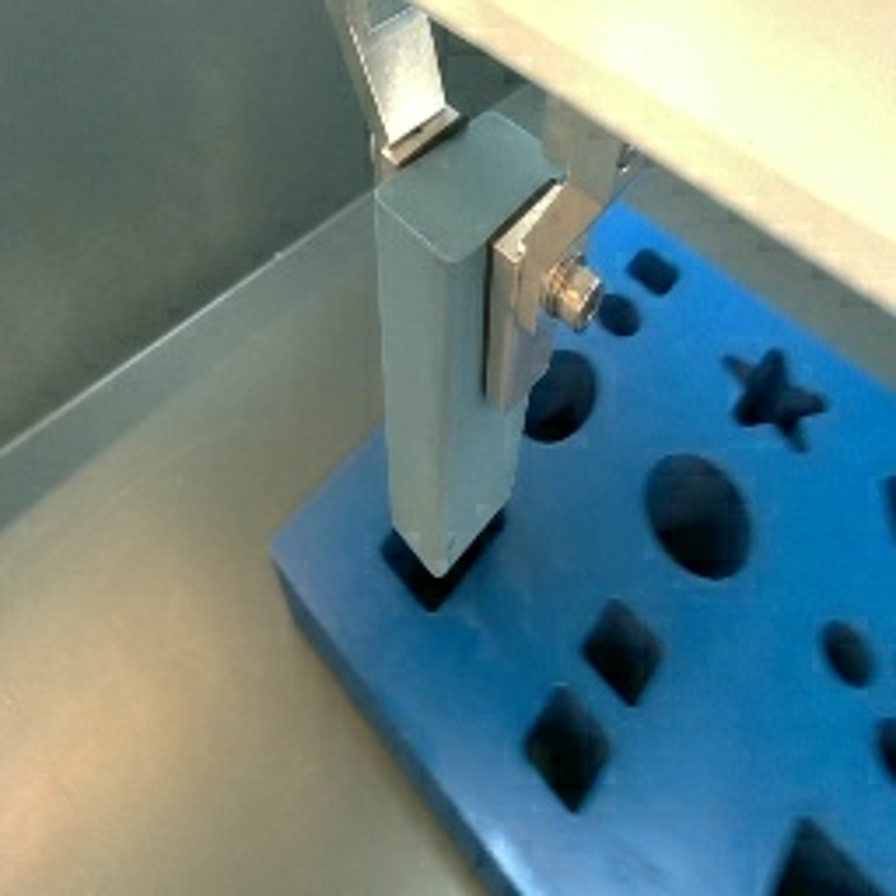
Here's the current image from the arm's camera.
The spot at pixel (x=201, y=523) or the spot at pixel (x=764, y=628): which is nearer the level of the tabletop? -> the spot at pixel (x=201, y=523)
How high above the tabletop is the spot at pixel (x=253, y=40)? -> ~83 millimetres
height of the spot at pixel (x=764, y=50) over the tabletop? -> ~196 millimetres
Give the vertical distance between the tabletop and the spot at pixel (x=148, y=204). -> ~49 millimetres
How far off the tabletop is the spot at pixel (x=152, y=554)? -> ~0 millimetres
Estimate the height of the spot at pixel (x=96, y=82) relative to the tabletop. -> ~92 millimetres
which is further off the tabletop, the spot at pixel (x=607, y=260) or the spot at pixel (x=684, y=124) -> the spot at pixel (x=684, y=124)
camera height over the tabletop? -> ~227 millimetres
